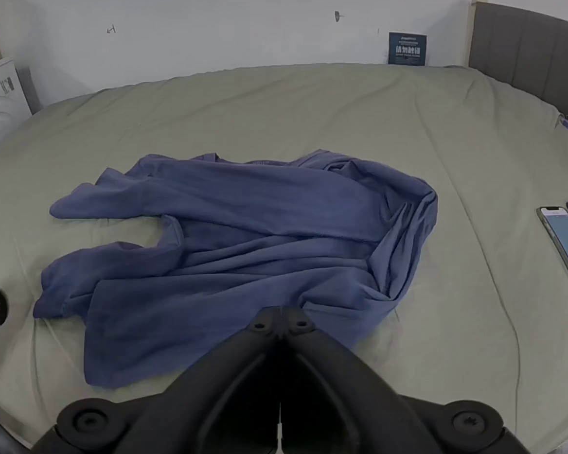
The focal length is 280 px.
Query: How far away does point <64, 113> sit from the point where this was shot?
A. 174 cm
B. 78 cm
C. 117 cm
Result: B
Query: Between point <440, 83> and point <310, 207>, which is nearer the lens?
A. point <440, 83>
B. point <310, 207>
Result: B
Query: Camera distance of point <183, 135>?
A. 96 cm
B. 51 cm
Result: B
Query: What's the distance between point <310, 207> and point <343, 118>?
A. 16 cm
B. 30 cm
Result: B
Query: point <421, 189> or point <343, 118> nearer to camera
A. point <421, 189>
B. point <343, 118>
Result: A
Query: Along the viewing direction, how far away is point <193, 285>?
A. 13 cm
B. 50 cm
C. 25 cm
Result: C
